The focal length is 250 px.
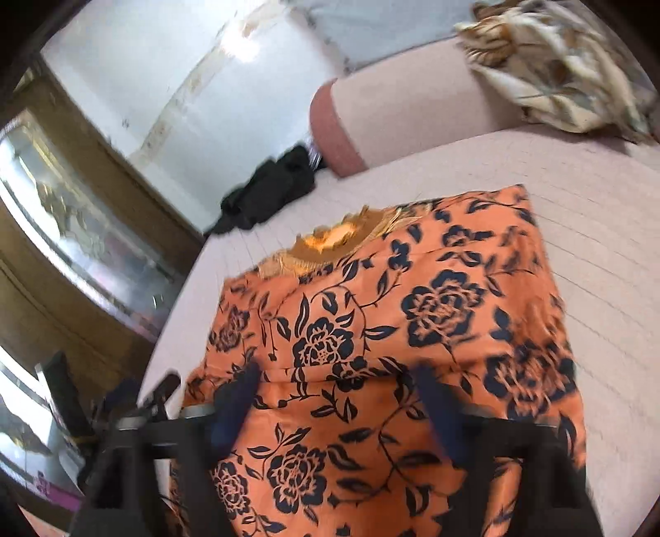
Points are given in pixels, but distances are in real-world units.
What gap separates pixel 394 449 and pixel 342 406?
0.214ft

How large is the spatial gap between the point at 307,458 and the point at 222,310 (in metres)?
0.287

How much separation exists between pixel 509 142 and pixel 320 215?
1.281ft

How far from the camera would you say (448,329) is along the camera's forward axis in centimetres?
18.9

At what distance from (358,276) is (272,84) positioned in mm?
716

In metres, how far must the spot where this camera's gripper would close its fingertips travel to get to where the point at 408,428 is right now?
0.093

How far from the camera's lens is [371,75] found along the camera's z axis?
15.89 inches

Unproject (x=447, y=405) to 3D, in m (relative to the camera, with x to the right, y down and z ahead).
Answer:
(0.041, 0.042, 0.076)

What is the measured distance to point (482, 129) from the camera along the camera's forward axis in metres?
0.376

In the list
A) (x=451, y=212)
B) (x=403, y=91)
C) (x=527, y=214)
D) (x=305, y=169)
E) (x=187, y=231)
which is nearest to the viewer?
(x=527, y=214)

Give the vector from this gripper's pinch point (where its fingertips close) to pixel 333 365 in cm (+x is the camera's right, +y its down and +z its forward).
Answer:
(-0.1, 3.6, 9.9)

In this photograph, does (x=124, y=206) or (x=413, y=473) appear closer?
(x=413, y=473)

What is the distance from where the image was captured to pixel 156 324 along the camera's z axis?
0.813m

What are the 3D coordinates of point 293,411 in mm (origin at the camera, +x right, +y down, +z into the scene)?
(-39, 122, 227)

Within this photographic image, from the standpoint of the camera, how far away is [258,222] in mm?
584

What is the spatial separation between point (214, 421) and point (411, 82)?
1.905 feet

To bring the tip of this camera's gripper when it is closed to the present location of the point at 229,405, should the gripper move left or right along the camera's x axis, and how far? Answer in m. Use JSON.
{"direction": "left", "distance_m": 0.038}

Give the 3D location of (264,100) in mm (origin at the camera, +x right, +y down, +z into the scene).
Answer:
(-218, -598, 626)

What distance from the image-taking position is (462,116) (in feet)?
1.229

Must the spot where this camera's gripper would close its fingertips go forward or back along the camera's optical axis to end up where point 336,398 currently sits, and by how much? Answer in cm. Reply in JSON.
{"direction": "forward", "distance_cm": 8.8}

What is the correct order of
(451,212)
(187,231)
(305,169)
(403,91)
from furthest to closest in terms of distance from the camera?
(187,231), (305,169), (403,91), (451,212)

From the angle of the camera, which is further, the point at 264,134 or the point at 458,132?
the point at 264,134

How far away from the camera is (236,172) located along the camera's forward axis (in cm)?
88.2

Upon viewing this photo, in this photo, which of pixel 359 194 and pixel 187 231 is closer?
pixel 359 194

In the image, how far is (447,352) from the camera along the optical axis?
17.9 cm

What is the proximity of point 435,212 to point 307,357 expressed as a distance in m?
0.220

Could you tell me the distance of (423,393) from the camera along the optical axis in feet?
0.309
